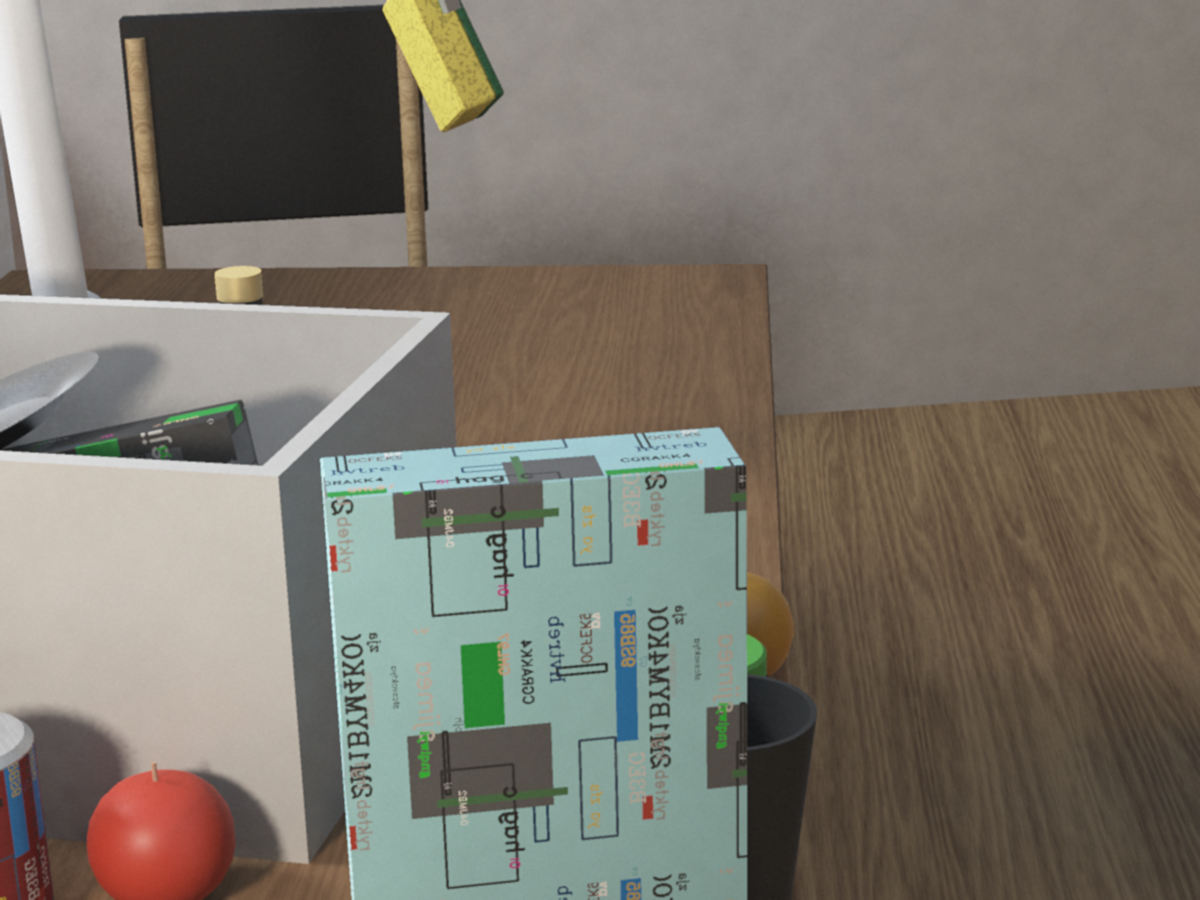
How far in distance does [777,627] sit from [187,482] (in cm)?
39.7

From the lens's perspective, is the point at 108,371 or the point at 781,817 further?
the point at 108,371

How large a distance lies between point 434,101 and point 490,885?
71.2 centimetres

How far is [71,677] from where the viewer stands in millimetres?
1140

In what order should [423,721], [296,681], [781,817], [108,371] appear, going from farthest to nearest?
[108,371]
[296,681]
[781,817]
[423,721]

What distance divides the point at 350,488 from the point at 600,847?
0.204 m

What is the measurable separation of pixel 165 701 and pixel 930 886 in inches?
56.88

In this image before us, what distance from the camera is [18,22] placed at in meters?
1.523

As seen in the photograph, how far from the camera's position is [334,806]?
1181 millimetres

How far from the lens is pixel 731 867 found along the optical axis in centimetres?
98.0

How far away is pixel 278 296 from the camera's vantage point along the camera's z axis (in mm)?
2231

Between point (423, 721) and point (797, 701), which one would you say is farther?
point (797, 701)

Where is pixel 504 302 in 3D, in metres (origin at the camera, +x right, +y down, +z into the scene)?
(-0.097, -0.150, 2.188)

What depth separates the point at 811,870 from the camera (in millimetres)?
2437

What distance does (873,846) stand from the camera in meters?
2.484

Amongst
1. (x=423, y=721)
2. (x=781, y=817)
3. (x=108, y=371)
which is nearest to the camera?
(x=423, y=721)

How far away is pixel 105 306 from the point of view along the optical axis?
1385mm

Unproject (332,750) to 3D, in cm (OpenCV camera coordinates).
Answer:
(-14.6, 16.4, 117.3)

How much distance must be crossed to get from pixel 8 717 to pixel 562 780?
0.304 metres

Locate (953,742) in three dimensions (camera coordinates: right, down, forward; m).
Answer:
(0.448, 0.370, 2.722)

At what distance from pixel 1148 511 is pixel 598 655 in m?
2.673

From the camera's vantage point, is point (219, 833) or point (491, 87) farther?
point (491, 87)

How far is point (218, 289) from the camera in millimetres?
1407
